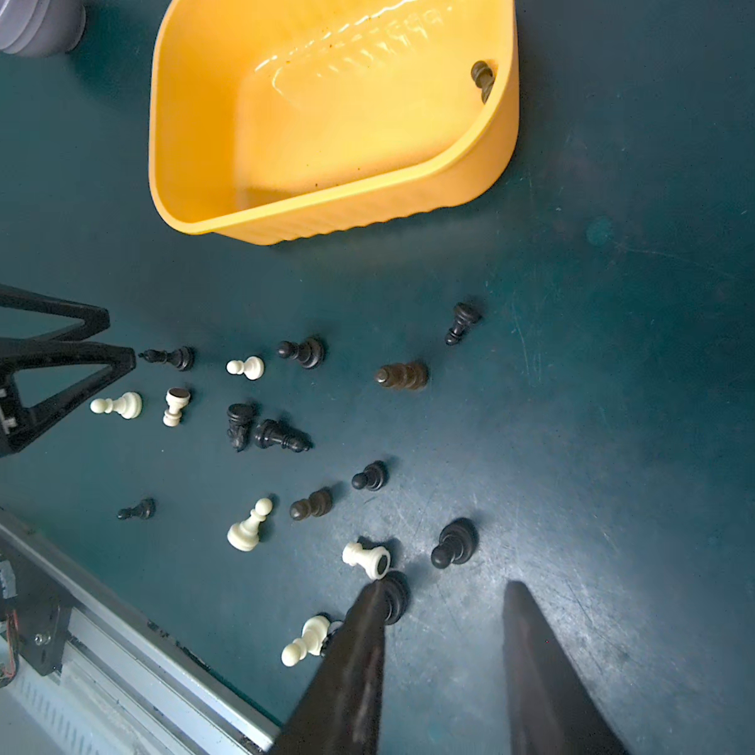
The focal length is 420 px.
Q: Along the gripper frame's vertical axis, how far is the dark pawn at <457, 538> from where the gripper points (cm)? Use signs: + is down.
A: 10.0
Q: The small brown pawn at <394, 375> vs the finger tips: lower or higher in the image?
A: Higher
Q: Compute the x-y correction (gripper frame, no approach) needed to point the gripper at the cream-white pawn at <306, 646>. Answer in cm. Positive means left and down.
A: 7.9, 17.6
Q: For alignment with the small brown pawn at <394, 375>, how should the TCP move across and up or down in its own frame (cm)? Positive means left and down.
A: 2.1, 2.1
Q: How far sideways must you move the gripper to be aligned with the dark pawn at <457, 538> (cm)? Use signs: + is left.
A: -1.5
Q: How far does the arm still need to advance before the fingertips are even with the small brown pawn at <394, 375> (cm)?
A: 14.9
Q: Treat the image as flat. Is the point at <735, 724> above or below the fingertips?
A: Below
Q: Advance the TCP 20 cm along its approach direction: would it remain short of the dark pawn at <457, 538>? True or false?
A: False
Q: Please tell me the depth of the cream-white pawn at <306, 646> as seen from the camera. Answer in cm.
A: 26.7
